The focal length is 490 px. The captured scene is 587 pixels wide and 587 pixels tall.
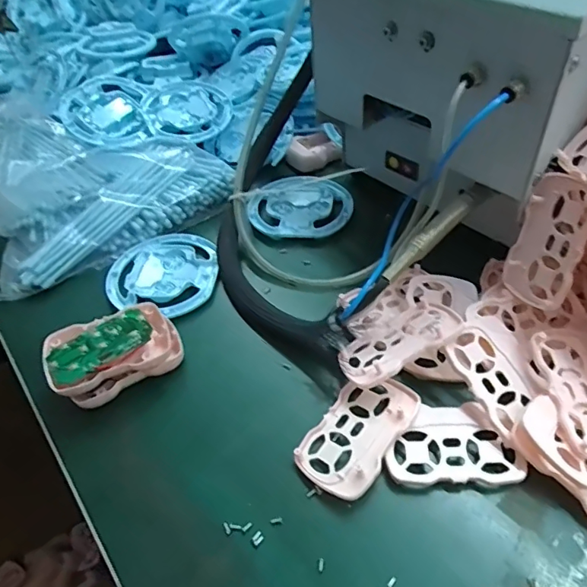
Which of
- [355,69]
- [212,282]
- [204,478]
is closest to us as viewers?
[204,478]

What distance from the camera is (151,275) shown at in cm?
46.6

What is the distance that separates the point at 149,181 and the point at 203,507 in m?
0.336

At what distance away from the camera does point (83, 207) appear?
1.670ft

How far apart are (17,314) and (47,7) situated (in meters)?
0.668

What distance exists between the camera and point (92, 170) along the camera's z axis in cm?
53.7

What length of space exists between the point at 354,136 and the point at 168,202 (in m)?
0.206

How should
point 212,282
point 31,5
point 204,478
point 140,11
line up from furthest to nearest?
point 31,5, point 140,11, point 212,282, point 204,478

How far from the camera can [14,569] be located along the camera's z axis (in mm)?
916

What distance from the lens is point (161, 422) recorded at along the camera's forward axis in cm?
36.8

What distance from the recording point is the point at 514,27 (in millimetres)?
290

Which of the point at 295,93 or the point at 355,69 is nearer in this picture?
the point at 355,69

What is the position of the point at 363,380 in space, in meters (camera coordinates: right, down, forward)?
(0.048, 0.060, 0.341)

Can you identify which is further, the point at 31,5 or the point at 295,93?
the point at 31,5

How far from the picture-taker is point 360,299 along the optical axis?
364 millimetres

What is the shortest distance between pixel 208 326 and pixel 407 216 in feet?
0.631

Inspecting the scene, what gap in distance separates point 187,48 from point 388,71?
40.2 cm

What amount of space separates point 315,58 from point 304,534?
0.379 m

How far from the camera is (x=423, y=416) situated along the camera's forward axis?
0.335m

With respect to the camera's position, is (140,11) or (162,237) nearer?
(162,237)

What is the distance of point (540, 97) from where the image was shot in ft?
0.979

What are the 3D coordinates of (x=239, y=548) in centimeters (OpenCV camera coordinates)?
(-3.2, 15.4, 29.8)

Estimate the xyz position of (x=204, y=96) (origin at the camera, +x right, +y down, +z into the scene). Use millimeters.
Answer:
(-111, -244, 612)
